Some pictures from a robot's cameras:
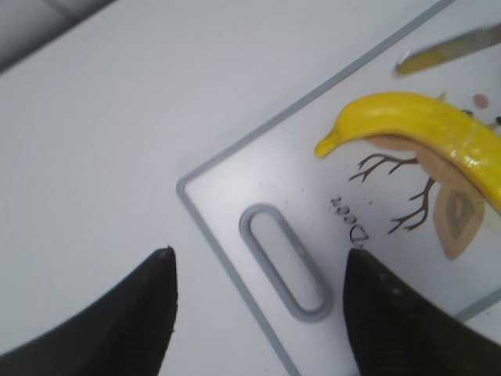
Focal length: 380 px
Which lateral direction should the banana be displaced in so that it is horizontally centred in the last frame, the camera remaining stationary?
left
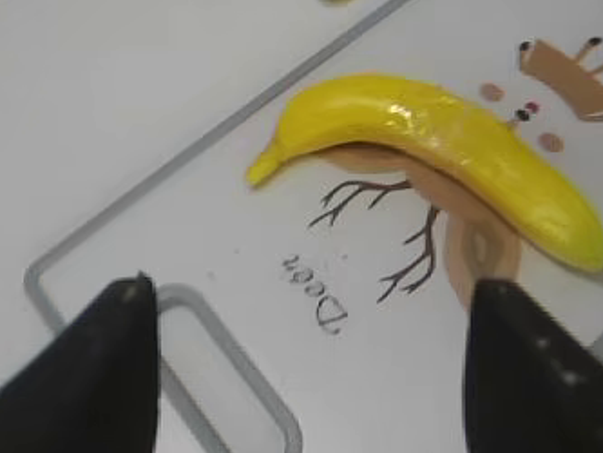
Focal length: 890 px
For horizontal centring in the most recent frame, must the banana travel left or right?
left
